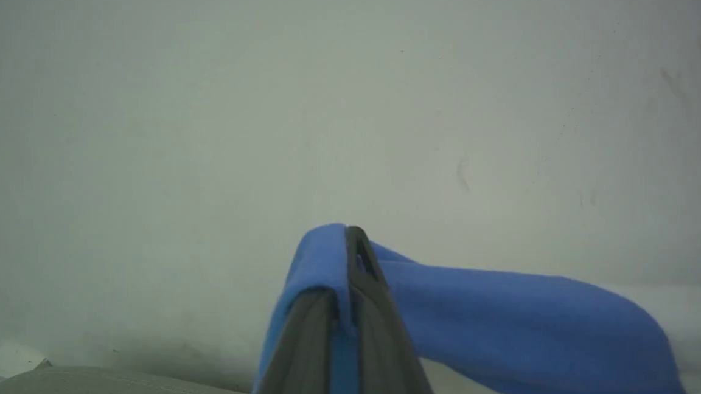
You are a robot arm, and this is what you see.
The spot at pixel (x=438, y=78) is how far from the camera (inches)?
8.6 inches
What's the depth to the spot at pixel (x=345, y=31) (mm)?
217 millimetres
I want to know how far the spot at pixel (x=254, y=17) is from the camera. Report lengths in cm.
20.0 centimetres
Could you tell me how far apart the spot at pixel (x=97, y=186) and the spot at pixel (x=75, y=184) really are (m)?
0.029 metres
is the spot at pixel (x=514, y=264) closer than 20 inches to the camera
yes
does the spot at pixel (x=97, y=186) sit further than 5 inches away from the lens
yes
